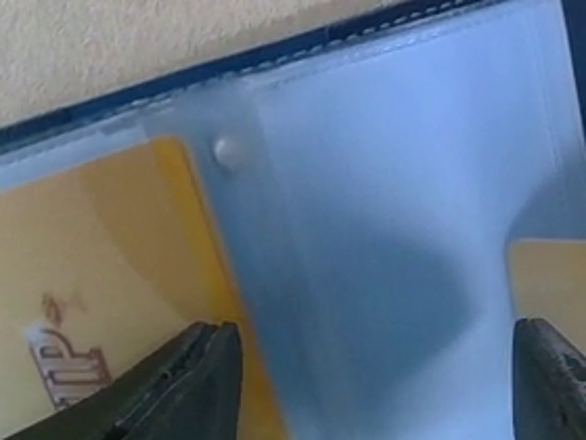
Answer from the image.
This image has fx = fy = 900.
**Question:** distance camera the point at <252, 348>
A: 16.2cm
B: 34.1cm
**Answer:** A

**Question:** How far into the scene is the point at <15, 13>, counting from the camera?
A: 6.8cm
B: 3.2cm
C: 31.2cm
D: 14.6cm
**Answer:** D

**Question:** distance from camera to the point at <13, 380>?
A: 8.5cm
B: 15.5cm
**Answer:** B

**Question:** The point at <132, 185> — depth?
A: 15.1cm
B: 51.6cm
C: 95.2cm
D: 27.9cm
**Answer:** A

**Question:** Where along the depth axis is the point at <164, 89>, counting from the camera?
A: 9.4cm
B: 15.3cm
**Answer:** B

